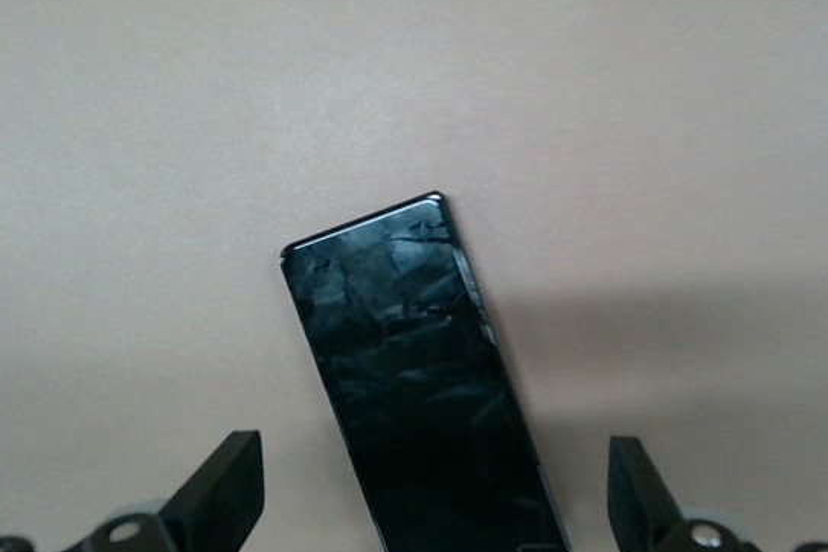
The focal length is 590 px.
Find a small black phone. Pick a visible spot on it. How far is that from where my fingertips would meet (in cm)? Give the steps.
Where the fingertips would meet: at (440, 450), depth ~ 16.4 cm
Small black phone: at (381, 285), depth ~ 23.6 cm
Forward = object depth - fingertip depth = 23.6 - 16.4 = 7.2 cm
Right of the fingertips ~ -2.8 cm
Down from the fingertips ~ -4.0 cm
Distance = sqrt(forward**2 + right**2 + down**2) = sqrt(7.2**2 + (-2.8)**2 + (-4.0)**2) = 8.7 cm
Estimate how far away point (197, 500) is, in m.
0.12
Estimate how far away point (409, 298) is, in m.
0.24
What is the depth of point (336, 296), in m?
0.24
